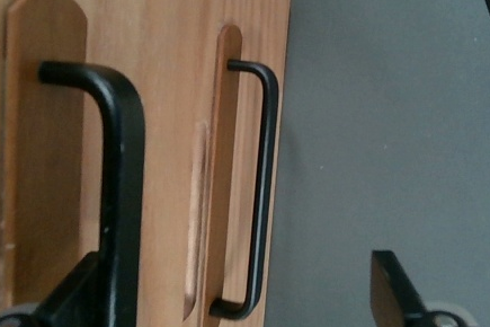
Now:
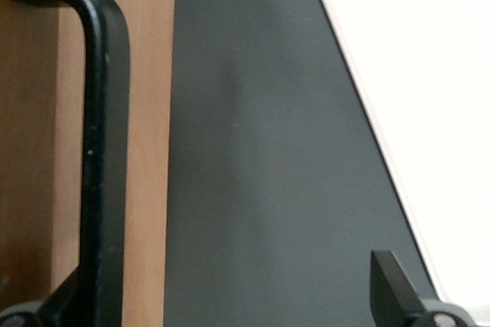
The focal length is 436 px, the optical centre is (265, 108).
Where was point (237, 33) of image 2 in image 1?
[388, 46]
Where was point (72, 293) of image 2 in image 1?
on the gripper
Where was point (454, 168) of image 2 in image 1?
out of view
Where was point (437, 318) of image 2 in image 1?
on the gripper
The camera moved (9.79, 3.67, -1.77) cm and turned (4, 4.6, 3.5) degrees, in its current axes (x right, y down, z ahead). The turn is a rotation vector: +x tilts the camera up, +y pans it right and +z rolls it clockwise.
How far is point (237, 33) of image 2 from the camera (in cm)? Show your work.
Match in image 1: (388, 46)
Lens distortion: small
With the camera's turn undone = (388, 46) rotated by (-4, -4.6, -3.5) degrees = (347, 72)
Parallax in x = 347 - 237 = 110 px
Pixels from centre = 347 - 265 = 82 px
Depth = (focal length * move right - pixels from centre * move ahead) / parallax = (436 * 9.79 - 82 * (-1.77)) / 110 = (4268.44 - (-145.14)) / 110 = 4413.58 / 110 = 40.1 cm
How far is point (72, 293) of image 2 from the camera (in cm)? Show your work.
Match in image 1: it moves with the camera, so can't triangulate
Estimated depth ≈ 11.3 cm
